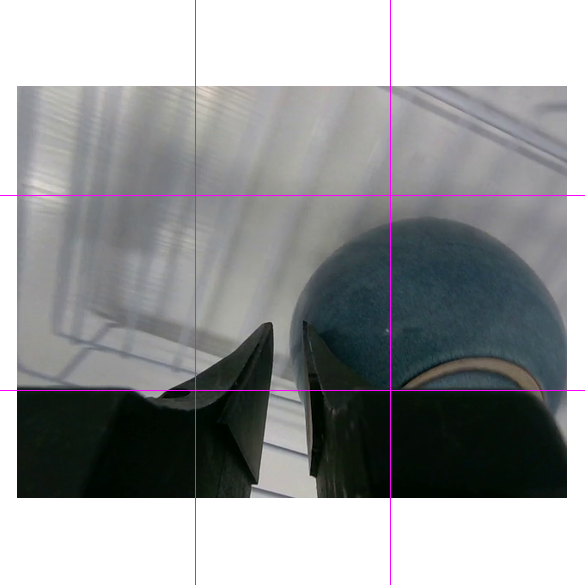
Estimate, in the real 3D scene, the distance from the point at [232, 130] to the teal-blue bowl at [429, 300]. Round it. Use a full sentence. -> As the crow flies, the point at [232, 130] to the teal-blue bowl at [429, 300] is 0.13 metres.
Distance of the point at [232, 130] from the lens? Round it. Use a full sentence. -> The point at [232, 130] is at a depth of 0.17 metres.
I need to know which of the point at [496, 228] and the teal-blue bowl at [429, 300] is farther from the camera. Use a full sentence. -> Of the point at [496, 228] and the teal-blue bowl at [429, 300], the more remote from the camera is the point at [496, 228].
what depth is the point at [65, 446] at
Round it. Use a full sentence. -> Measured from the camera, the point at [65, 446] is 0.03 metres away.
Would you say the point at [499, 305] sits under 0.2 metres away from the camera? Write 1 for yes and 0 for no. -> 1
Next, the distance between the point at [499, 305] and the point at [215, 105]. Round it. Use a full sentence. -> The point at [499, 305] and the point at [215, 105] are 0.16 metres apart.
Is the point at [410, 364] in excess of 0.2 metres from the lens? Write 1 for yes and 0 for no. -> 0
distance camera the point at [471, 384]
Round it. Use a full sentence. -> The distance between the lens and the point at [471, 384] is 0.12 metres.
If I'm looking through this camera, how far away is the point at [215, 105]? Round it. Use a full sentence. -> The point at [215, 105] has a depth from the camera of 0.17 metres.
